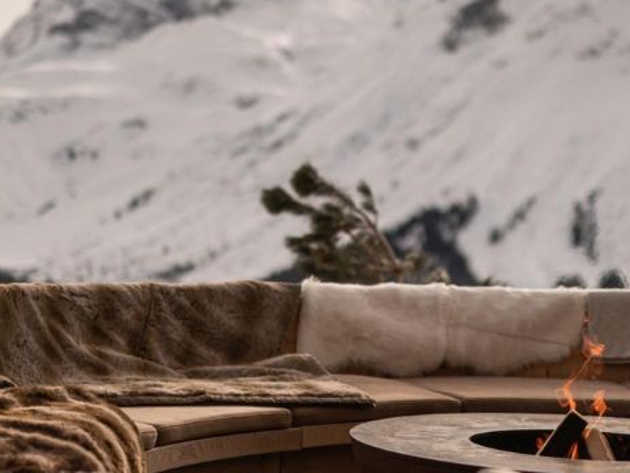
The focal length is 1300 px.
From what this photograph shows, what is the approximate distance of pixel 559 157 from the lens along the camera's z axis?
17.5m

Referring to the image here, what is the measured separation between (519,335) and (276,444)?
4.37ft

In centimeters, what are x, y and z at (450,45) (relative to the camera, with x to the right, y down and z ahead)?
(205, -289, 1964)

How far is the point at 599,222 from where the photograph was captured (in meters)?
16.1

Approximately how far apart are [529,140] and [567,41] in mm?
2363

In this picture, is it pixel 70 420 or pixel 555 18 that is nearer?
pixel 70 420

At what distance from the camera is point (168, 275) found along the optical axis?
56.8 ft

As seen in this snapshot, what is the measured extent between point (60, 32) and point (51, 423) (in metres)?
14.5

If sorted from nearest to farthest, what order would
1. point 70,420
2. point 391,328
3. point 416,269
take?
point 70,420 < point 391,328 < point 416,269

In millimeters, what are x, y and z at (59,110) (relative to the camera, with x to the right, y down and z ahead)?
(-3455, -1720, 18115)

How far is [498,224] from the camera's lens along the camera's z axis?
52.2 feet

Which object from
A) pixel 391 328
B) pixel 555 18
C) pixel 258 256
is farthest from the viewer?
pixel 555 18

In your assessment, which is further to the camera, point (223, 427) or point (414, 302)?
point (414, 302)

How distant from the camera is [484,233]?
16.0 metres

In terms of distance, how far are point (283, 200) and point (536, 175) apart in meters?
10.8

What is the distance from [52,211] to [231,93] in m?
3.34

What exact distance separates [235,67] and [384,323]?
14.6 m

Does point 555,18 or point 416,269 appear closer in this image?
point 416,269

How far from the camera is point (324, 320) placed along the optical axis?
4.71 meters

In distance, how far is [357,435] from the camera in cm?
302

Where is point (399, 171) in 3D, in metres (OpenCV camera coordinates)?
(1.19, -0.91, 18.22)

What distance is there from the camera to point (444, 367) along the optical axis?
4782 millimetres

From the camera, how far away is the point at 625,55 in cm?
1907
